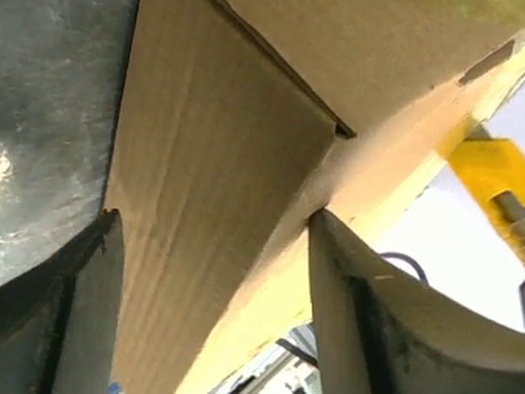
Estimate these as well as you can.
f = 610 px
Is the cardboard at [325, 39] right of the gripper or left of it?
a. right
b. left
a
So how far away from us is the cardboard in this picture?
a. 99 millimetres
b. 26 millimetres
c. 51 millimetres
a
